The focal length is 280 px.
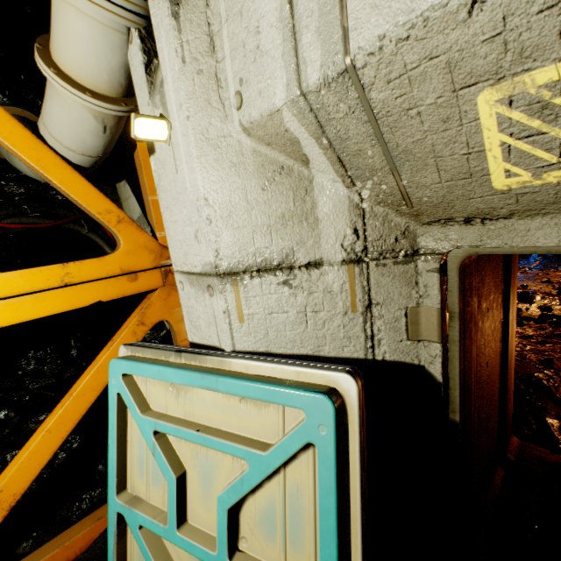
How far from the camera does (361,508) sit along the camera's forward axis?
3.79 ft

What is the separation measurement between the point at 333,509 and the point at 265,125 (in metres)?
1.65

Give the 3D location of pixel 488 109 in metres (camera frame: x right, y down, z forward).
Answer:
(0.63, -0.52, 0.85)

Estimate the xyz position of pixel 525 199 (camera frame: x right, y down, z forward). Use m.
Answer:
(0.90, -0.30, 1.03)

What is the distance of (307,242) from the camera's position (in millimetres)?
1494

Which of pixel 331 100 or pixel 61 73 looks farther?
pixel 61 73

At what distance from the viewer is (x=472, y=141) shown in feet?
3.12

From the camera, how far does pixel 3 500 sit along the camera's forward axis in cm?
215

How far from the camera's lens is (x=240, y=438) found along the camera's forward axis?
4.48 ft

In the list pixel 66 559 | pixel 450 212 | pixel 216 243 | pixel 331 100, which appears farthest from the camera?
pixel 66 559

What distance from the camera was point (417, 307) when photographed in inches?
58.1

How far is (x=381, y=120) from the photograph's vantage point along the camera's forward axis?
1.03 metres

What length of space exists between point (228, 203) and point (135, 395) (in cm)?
128

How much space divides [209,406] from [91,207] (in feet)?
6.64

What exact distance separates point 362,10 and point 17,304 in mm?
2779

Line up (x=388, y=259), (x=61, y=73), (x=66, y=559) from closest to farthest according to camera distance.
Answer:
(x=388, y=259) < (x=61, y=73) < (x=66, y=559)

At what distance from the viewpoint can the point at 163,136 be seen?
63.5 inches

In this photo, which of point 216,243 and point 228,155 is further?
point 216,243

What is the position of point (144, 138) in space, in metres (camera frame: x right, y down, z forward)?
(-0.77, -0.80, 1.58)

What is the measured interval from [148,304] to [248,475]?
2.00 meters

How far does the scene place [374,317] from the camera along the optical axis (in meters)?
1.52

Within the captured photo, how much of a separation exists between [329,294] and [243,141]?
919 millimetres

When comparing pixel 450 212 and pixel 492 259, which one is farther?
pixel 492 259
